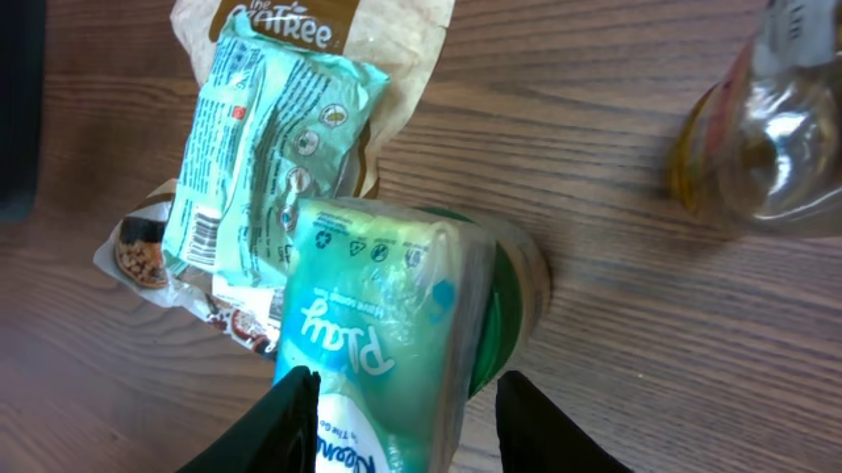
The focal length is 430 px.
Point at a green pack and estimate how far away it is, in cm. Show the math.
Location: (287, 97)
Edges: (218, 273), (307, 50)
Size in pixels = √((307 − 218)² + (273 − 50)²) = 240 px
Actual size ≈ 11.0 cm
Distance = focal length × actual size ÷ size in pixels = 430 × 11.0 ÷ 240 = 19.7 cm
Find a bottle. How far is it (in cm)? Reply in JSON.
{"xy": [755, 159], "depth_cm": 7.2}
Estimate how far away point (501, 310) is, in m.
0.122
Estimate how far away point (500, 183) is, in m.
0.202
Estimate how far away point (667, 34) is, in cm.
17.1
